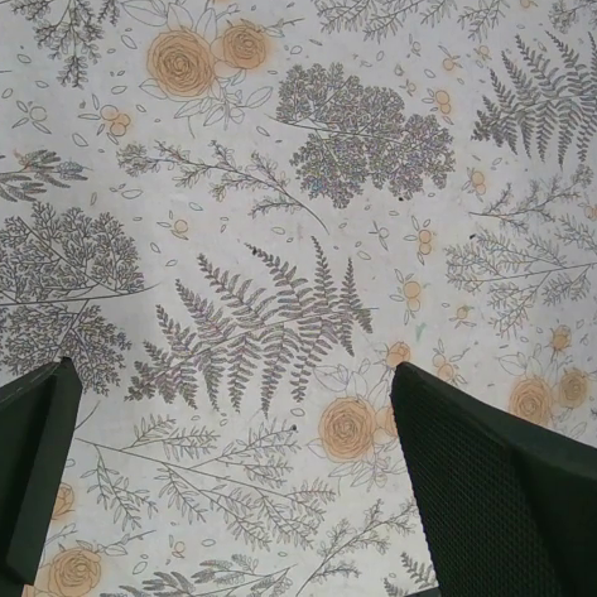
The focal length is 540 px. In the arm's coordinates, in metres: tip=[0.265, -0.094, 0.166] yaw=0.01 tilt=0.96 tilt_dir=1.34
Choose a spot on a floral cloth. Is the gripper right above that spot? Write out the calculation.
Floral cloth: at (249, 196)
Where the gripper would land: (142, 347)
Error right in the picture: about 0.061 m
Error up in the picture: about 0.087 m
Picture right, in the arm's axes = (cos(yaw), sin(yaw)) = (cos(0.01), sin(0.01)) = (1.000, 0.010)
Picture up, in the arm's axes = (-sin(yaw), cos(yaw)) = (-0.010, 1.000)
Move = error right * picture right + error up * picture up = 0.061 * (1.000, 0.010) + 0.087 * (-0.010, 1.000) = (0.060, 0.088) m
New position = tip + move = (0.265, -0.094) + (0.060, 0.088) = (0.325, -0.006) m
Distance to move = sqrt(0.060^2 + 0.088^2) = 0.107 m
Lined up (within 0.02 m)? 0.107 >= 0.02, so no
